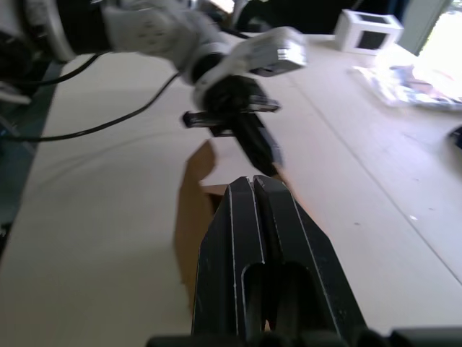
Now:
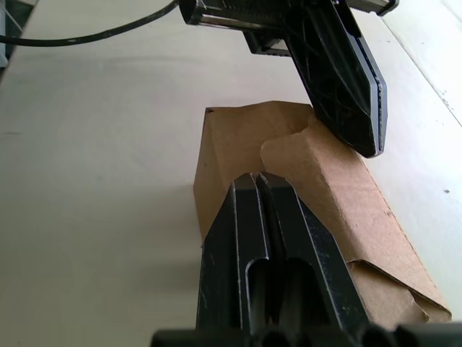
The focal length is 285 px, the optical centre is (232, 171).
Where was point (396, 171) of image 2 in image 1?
[324, 214]
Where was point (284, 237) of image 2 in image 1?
on the gripper
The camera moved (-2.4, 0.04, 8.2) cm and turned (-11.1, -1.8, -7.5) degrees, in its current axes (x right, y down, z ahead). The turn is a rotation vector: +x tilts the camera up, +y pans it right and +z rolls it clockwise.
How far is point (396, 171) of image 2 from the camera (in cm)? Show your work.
Match in image 1: (324, 214)
Lens distortion: small
Corrected for the turn = (324, 214) rotated by (11.1, 1.8, 7.5) degrees = (330, 171)
Disparity in x = 330 - 396 = -66 px
Pixels from centre = 330 - 232 = 98 px
Depth = (focal length × move right - pixels from centre × move ahead) / disparity = (285 × (-2.4) - 98 × 8.2) / (-66) = (-684 - 803.6) / (-66) = -1487.6 / (-66) = 22.5 cm
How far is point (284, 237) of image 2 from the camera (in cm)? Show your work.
Match in image 1: it moves with the camera, so can't triangulate
Depth ≈ 6.4 cm
